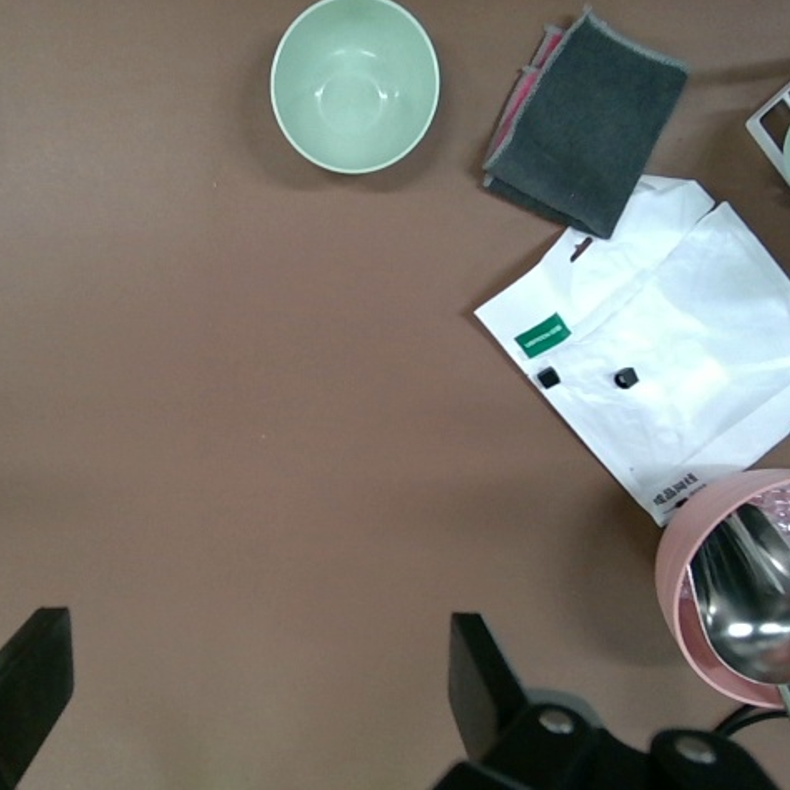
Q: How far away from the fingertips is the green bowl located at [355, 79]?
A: The gap is 446 millimeters.
